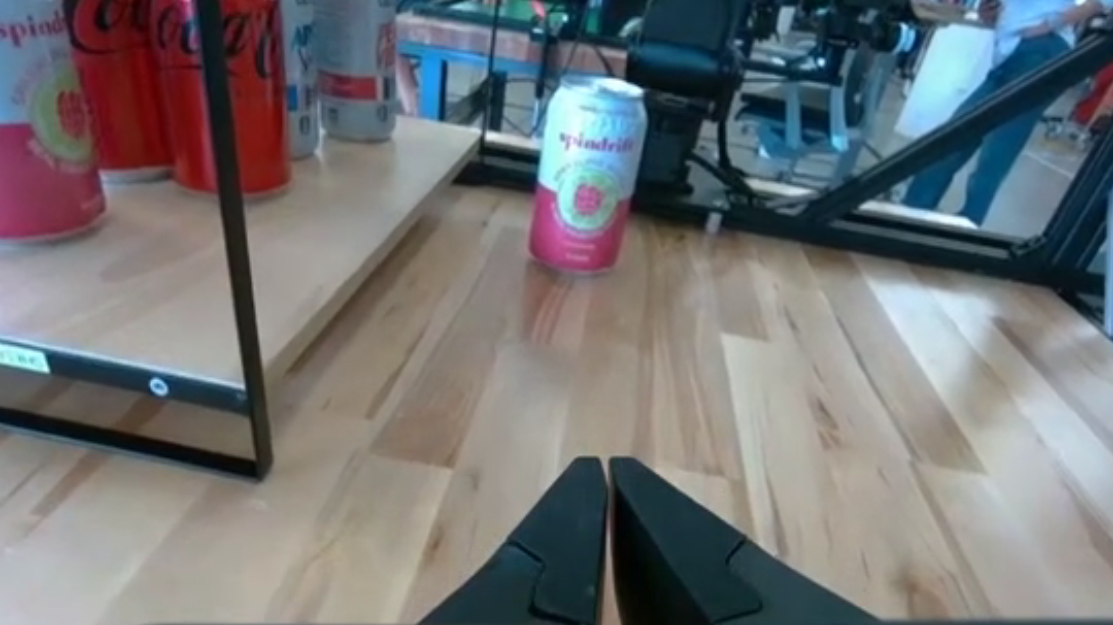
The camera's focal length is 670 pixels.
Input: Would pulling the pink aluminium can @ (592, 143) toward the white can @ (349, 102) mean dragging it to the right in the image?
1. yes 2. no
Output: 2
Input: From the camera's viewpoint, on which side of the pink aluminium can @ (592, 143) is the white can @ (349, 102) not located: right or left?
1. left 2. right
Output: 2
